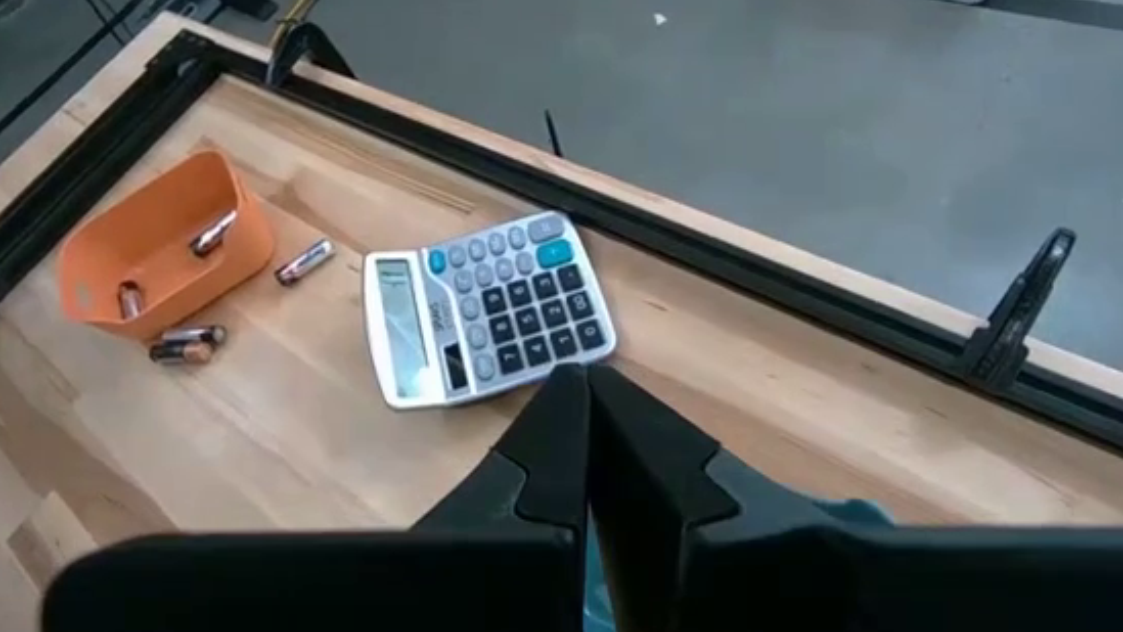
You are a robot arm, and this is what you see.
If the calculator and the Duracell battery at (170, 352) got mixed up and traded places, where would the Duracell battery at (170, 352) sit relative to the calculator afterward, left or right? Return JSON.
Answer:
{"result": "right"}
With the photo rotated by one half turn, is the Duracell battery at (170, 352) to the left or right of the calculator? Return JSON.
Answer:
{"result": "right"}
